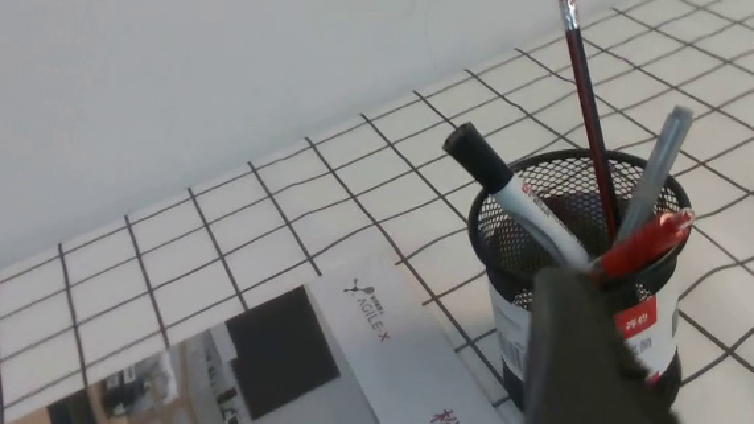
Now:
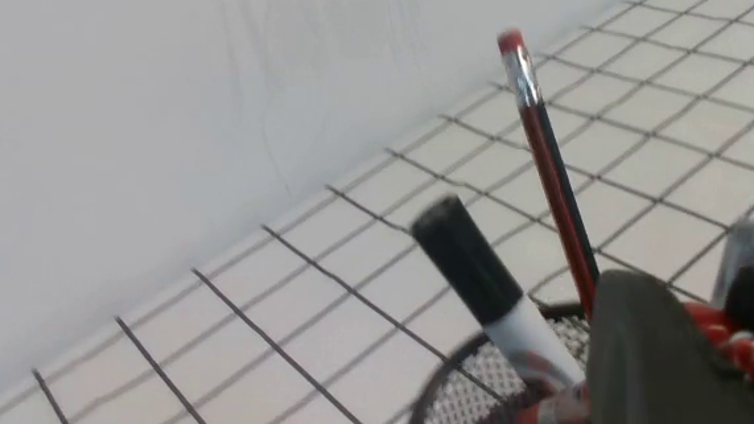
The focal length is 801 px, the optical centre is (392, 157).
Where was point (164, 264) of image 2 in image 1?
[342, 105]
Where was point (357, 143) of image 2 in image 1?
[494, 39]
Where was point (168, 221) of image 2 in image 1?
[349, 74]
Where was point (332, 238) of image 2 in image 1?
[464, 105]
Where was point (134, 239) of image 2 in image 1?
[325, 83]
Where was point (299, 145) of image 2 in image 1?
[450, 34]
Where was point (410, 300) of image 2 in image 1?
[513, 152]
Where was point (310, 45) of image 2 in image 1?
out of view
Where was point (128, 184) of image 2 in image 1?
[327, 42]
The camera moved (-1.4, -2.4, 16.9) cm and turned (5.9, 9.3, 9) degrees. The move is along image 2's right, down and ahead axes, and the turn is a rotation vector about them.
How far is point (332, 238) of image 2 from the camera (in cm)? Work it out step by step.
Match in image 1: (464, 105)
Lens distortion: small
Corrected for the turn = (464, 105) rotated by (-5.9, -9.3, -9) degrees = (332, 187)
Disparity in y = 187 − 238 = -51 px
Pixels from centre = 187 − 157 = 30 px
Depth = (focal length × move down − pixels from centre × move ahead) / disparity = (801 × (-2.4) − 30 × 16.9) / (-51) = (-1922.4 − 507) / (-51) = -2429.4 / (-51) = 47.6 cm
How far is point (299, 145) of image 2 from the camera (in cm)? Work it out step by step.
Match in image 1: (450, 34)
Lens distortion: small
Corrected for the turn = (450, 34) rotated by (-5.9, -9.3, -9) degrees = (307, 120)
Disparity in y = 120 − 145 = -25 px
Pixels from centre = 120 − 157 = -37 px
Depth = (focal length × move down − pixels from centre × move ahead) / disparity = (801 × (-2.4) − (-37) × 16.9) / (-25) = (-1922.4 − (-625.3)) / (-25) = -1297.1 / (-25) = 51.9 cm
